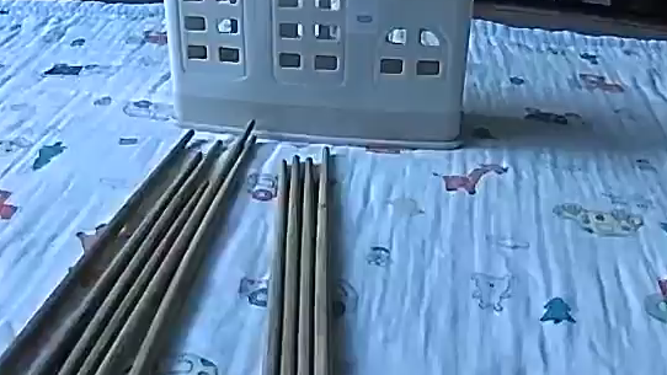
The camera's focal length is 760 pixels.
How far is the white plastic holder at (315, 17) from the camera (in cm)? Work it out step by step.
True size ≈ 18.8 cm
Edges: (166, 12), (470, 28)
Apparent size = √((470 − 166)² + (28 − 12)²) = 304 px
Distance from the camera = focal length × true size ÷ apparent size = 760 × 18.8 ÷ 304 = 47.0 cm
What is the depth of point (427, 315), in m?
0.34
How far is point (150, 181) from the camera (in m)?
0.42
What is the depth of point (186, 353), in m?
0.31
